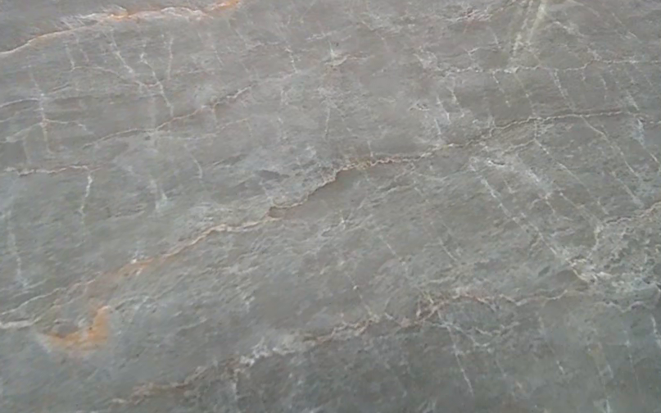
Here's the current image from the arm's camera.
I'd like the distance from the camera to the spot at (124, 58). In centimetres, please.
About 25.2 cm
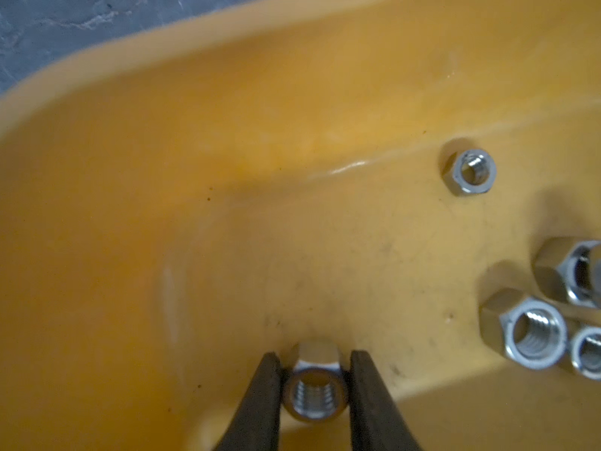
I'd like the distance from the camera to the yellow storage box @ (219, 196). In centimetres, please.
About 9.7 cm
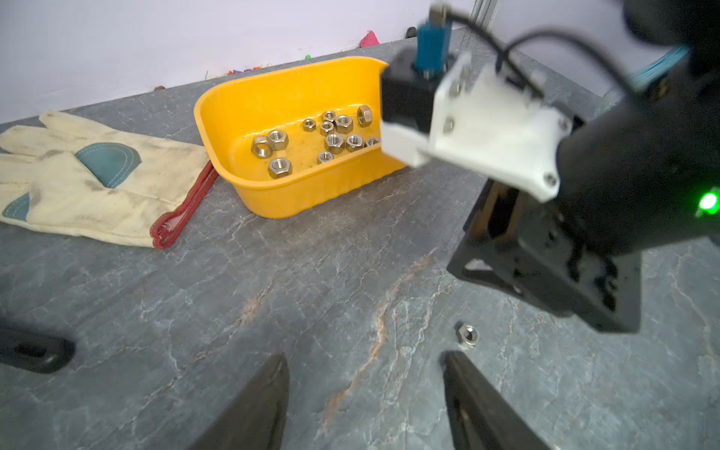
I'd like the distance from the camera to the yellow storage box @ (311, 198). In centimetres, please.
About 25.9 cm
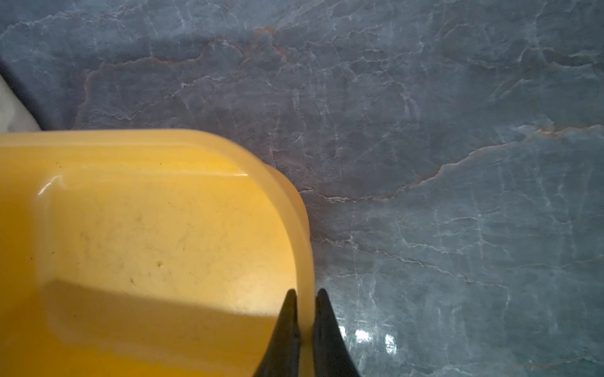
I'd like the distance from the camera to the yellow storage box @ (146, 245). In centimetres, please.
About 15.6 cm
